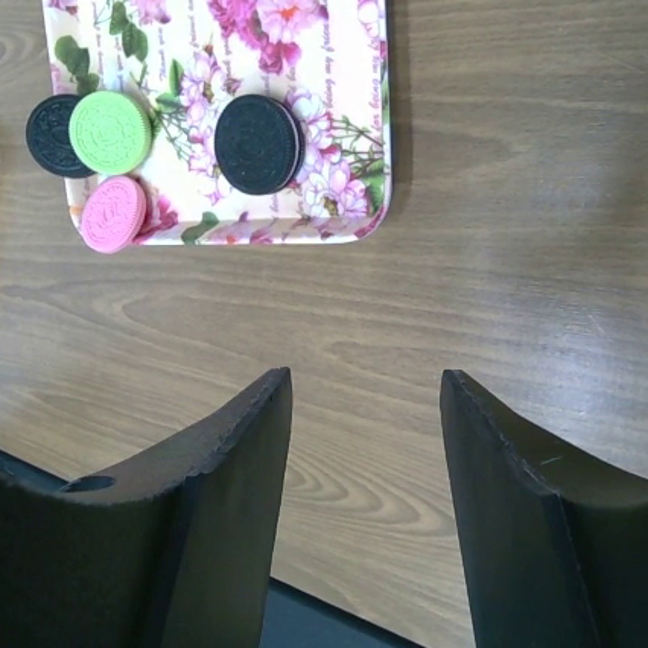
Input: Which way should the camera pan to bring the green round cookie at pixel [108, 123] to the middle of the frame: right or left?
Output: Left
Input: Swinging the camera left or right would put the pink round cookie at pixel [114, 209] farther from the centre of view. Which is it?
Output: Right
Input: If the pink round cookie at pixel [114, 209] tows the black round cookie at pixel [257, 133] behind it, which way is the pair heading in the image, right or left?
Output: Left
Input: If every pixel's y is replaced by the image height minus y, which side of the green round cookie at pixel [108, 123] does the black round cookie at pixel [257, 133] land on, left or right?
Output: Right
